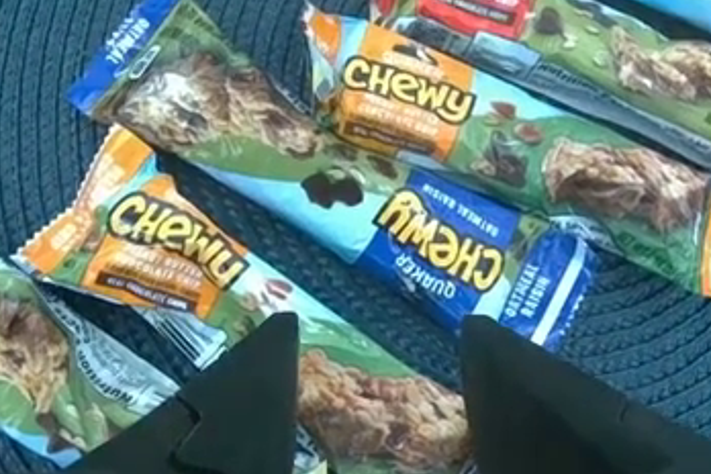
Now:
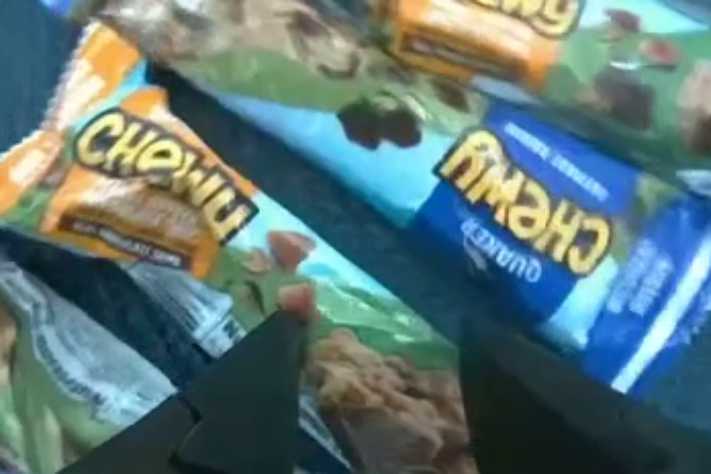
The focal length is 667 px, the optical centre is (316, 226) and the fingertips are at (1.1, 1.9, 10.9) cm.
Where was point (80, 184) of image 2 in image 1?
[113, 249]
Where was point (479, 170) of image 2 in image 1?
[405, 219]
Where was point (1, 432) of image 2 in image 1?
[61, 419]
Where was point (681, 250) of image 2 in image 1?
[554, 269]
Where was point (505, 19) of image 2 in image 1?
[419, 110]
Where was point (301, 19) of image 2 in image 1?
[272, 115]
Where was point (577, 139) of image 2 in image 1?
[474, 194]
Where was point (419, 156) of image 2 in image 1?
[362, 211]
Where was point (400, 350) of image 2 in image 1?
[356, 363]
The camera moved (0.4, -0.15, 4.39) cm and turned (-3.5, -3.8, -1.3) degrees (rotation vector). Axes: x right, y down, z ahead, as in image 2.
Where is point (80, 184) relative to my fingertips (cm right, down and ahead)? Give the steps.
In image 1: (113, 249)
Lens distortion: small
Corrected for the turn = (113, 249) rotated by (3.5, 3.8, 1.3) degrees = (160, 204)
Shift in x = 160 − 80 = 80 px
Pixels from centre = 160 − 316 = -156 px
Depth = (focal length × move right − pixels from centre × move ahead) ÷ shift = (667 × 0.4 − (-156) × 4.39) ÷ 80 = (266.8 − (-684.84)) ÷ 80 = 951.64 ÷ 80 = 11.9 cm
Right of the camera = (x − centre x) × depth ÷ focal length = (80 − 316) × 11.9 ÷ 667 = -4.2 cm
Down from the camera = (y − centre y) × depth ÷ focal length = (184 − 226) × 11.9 ÷ 667 = -0.7 cm
Offset = (right, down, depth) − fingertips = (-4.2, -0.7, 11.9) − (1.1, 1.9, 10.9) = (-5.3, -2.6, 1.0) cm
If I closed now, would that point be between the fingertips? no
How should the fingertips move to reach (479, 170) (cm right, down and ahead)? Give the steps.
In image 1: (405, 219)
Lens distortion: small
Corrected for the turn = (405, 219) rotated by (3.5, 3.8, 1.3) degrees = (451, 180)
Shift in x = 451 − 479 = -28 px
Pixels from centre = 451 − 316 = 135 px
Depth = (focal length × move right − pixels from centre × move ahead) ÷ shift = (667 × 0.4 − 135 × 4.39) ÷ (-28) = (266.8 − 592.65) ÷ (-28) = -325.85 ÷ (-28) = 11.6 cm
Right of the camera = (x − centre x) × depth ÷ focal length = (479 − 316) × 11.6 ÷ 667 = 2.8 cm
Down from the camera = (y − centre y) × depth ÷ focal length = (170 − 226) × 11.6 ÷ 667 = -1.0 cm
Offset = (right, down, depth) − fingertips = (2.8, -1.0, 11.6) − (1.1, 1.9, 10.9) = (1.7, -2.9, 0.7) cm
If I closed now, would that point be between the fingertips? no
